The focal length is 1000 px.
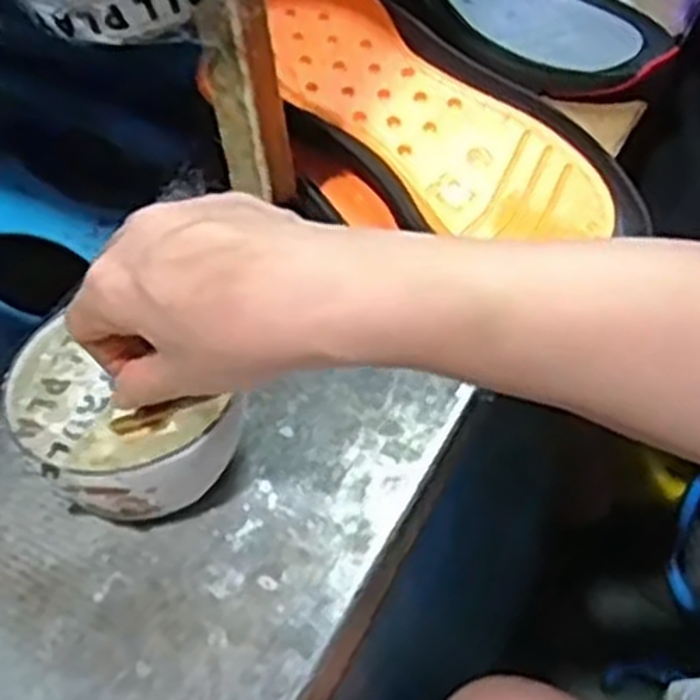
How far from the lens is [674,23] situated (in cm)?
71.8

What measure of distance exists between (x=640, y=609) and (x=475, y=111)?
0.759m

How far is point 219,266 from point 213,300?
0.049 ft

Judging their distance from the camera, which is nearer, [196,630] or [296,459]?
[196,630]

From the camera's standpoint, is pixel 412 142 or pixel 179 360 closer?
pixel 179 360

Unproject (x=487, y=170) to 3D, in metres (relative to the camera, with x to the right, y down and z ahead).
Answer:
(0.077, -0.101, 0.547)

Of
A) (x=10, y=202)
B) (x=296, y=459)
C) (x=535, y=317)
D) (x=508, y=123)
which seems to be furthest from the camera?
(x=10, y=202)

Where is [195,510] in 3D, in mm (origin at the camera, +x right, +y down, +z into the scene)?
(-71, 72, 486)

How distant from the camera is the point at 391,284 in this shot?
333 mm

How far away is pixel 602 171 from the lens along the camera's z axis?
1.736ft

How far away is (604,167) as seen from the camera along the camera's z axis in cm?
53.0

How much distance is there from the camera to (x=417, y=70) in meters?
0.581

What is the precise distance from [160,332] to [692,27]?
0.518m

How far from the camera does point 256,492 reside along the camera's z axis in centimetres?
49.2

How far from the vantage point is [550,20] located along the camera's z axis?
0.679m

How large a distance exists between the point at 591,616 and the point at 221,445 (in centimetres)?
78.4

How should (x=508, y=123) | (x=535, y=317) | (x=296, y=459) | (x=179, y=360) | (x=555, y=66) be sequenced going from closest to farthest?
(x=535, y=317) < (x=179, y=360) < (x=296, y=459) < (x=508, y=123) < (x=555, y=66)

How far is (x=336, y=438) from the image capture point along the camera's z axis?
506 mm

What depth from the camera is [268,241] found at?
353 mm

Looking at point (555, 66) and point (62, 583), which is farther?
point (555, 66)

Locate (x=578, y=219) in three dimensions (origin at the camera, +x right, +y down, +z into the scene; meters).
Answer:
(0.121, -0.069, 0.516)

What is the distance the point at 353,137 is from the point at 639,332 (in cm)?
28.7

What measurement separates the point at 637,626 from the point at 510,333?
915 mm
